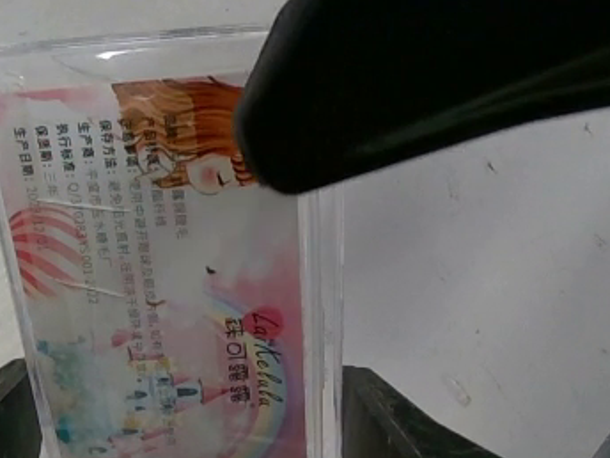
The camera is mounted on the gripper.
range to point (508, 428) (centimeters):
27
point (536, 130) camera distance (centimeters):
32
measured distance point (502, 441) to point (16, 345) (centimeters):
19
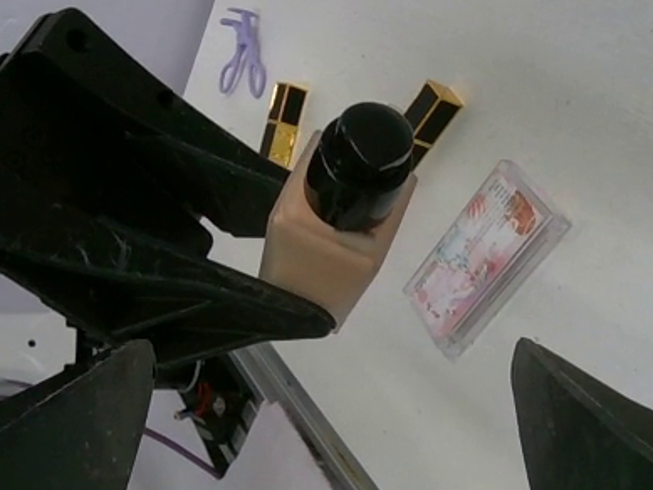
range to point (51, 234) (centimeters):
20
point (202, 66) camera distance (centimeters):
83
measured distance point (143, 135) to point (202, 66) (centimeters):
63
